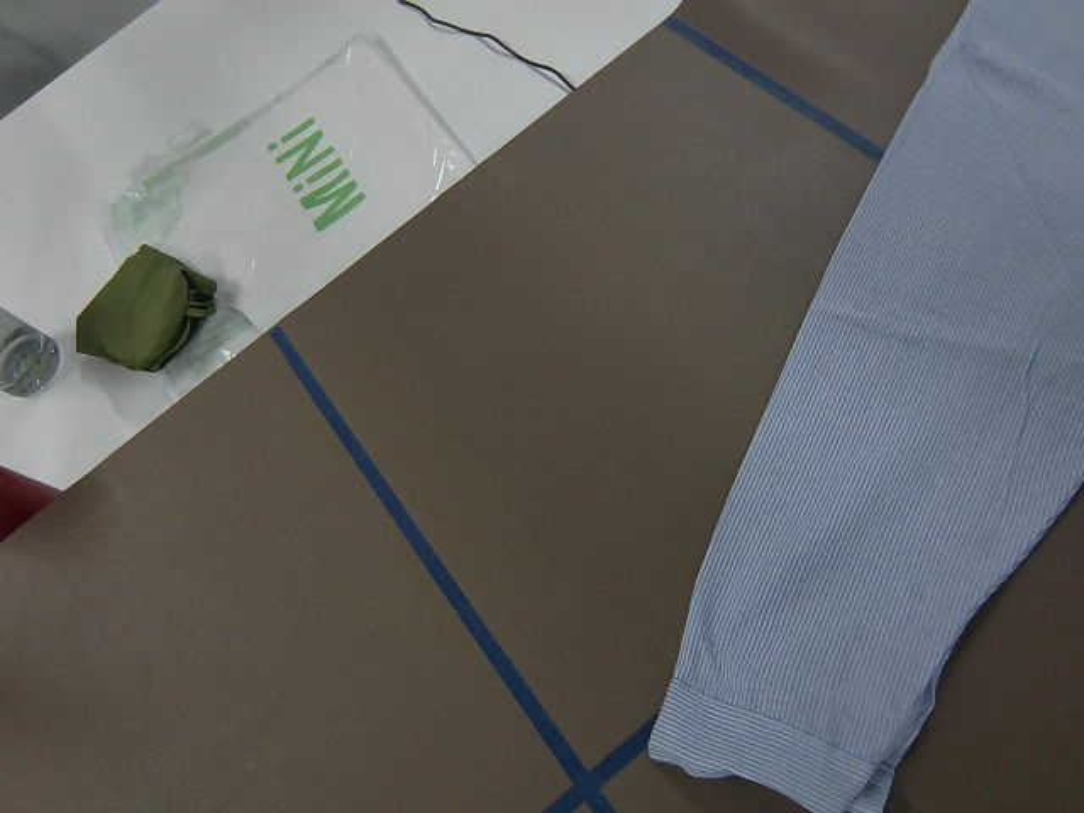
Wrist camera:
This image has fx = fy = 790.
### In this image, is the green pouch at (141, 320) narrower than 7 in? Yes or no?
Yes.

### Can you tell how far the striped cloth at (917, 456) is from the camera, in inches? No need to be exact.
Approx. 17 in.

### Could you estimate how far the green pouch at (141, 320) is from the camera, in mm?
Approx. 743 mm.

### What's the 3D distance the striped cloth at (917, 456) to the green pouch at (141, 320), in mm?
Approx. 671 mm.

